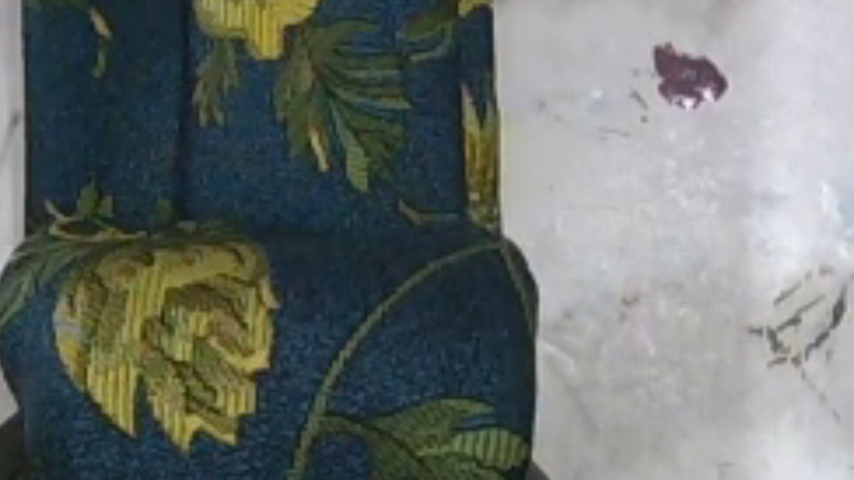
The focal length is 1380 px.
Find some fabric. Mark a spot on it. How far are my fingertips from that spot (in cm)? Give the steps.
Where the fingertips would meet: pixel (276, 446), depth ≈ 14.9 cm
Fabric: pixel (267, 306), depth ≈ 10.8 cm
Forward = object depth − fingertip depth = 10.8 − 14.9 = -4.1 cm
Right of the fingertips ≈ 0.1 cm
Down from the fingertips ≈ -1.6 cm
Distance = √(forward² + right² + down²) = √((-4.1)² + 0.1² + (-1.6)²) = 4.4 cm
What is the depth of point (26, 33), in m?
0.159
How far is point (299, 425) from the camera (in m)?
0.106
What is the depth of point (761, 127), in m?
0.171
